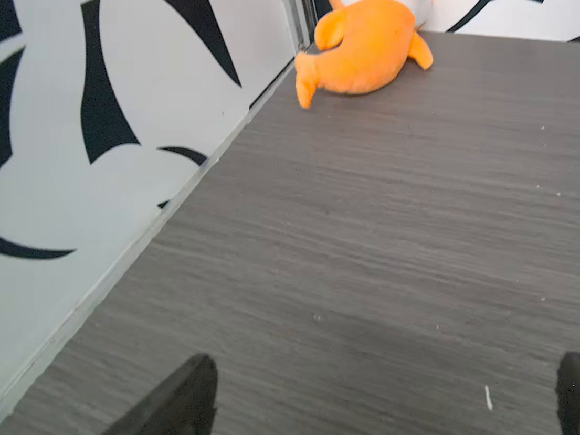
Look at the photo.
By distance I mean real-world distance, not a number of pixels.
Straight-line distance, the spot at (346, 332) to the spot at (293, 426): 0.050 metres.
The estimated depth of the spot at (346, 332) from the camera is 0.213 metres.
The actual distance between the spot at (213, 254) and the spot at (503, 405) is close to 0.202 metres.
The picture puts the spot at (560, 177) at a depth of 0.229 metres.
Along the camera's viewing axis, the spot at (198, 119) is 0.409 metres out.
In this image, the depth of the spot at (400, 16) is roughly 0.324 metres.
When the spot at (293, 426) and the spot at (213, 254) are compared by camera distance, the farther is the spot at (213, 254).
